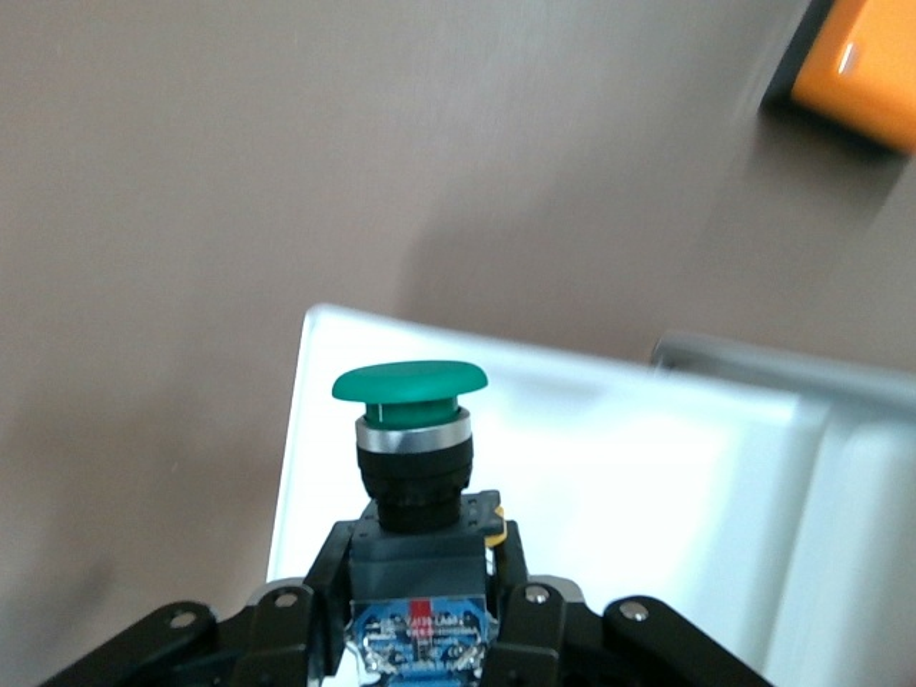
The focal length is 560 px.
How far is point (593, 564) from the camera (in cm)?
30.4
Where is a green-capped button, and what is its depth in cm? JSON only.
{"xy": [411, 394], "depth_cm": 13.0}
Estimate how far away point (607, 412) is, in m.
0.298
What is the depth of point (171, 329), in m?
0.323
